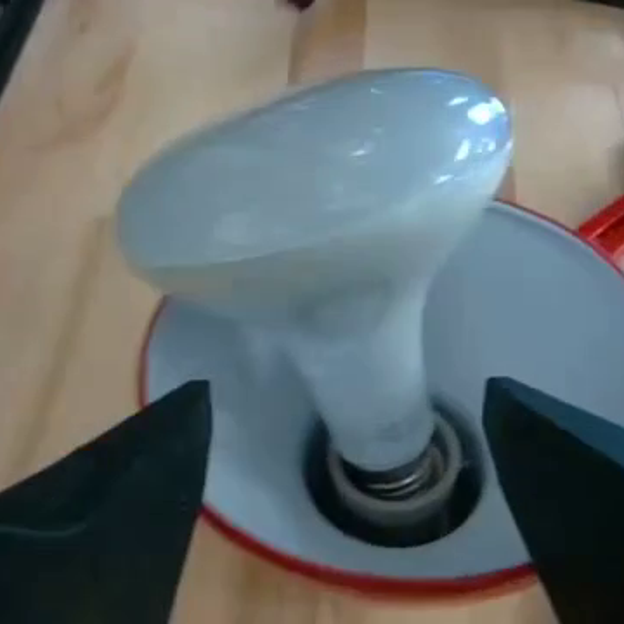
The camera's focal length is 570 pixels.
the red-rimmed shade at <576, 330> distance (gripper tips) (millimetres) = 72
